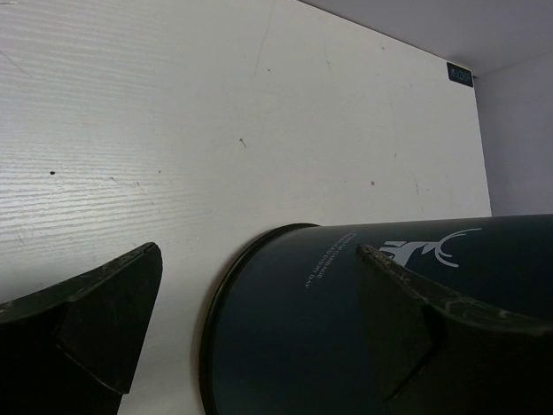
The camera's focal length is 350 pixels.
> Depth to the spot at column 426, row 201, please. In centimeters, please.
54.7 cm
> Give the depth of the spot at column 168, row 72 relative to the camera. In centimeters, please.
29.1 cm
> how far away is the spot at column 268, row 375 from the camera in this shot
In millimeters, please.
230 mm
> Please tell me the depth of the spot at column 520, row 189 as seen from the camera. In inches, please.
28.2 in
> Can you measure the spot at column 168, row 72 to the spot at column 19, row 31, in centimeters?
10.3 cm
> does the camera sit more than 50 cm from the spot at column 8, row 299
no
